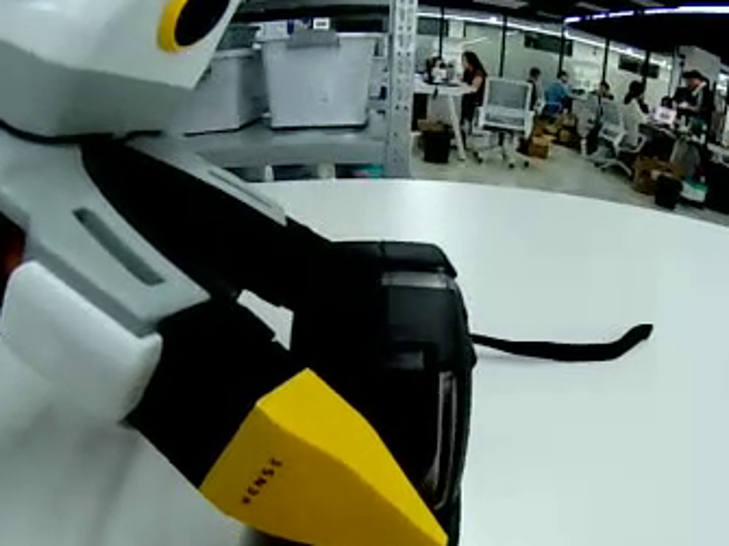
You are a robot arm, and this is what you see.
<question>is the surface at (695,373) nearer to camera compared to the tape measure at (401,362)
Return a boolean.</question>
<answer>false</answer>
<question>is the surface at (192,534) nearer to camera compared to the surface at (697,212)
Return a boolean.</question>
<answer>true</answer>
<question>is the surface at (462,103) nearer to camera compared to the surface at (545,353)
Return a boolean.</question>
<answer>false</answer>
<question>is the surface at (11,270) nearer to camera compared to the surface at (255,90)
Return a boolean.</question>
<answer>true</answer>
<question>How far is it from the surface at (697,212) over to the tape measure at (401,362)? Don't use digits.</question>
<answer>four hundred fifty centimetres</answer>
